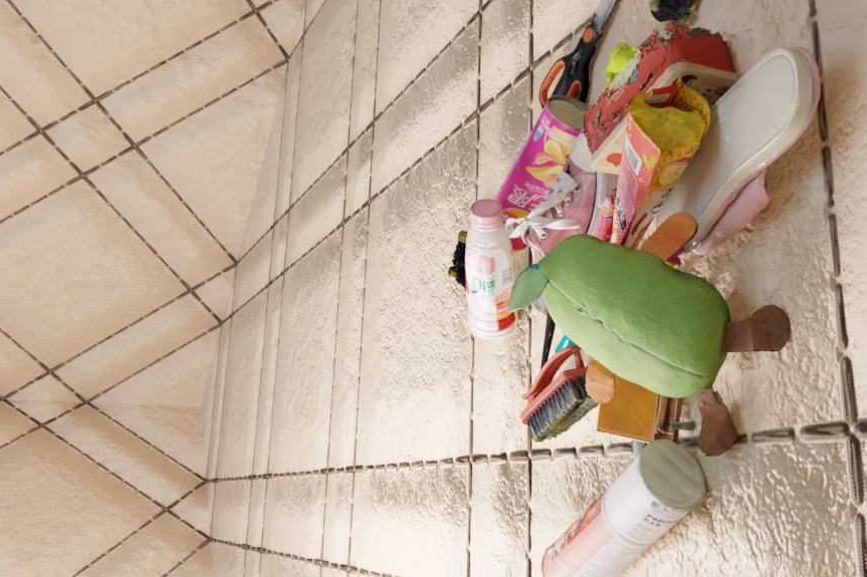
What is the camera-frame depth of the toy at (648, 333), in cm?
84.1
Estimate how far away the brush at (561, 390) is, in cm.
104.8
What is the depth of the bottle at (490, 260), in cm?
116.9
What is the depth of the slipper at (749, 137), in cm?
82.9
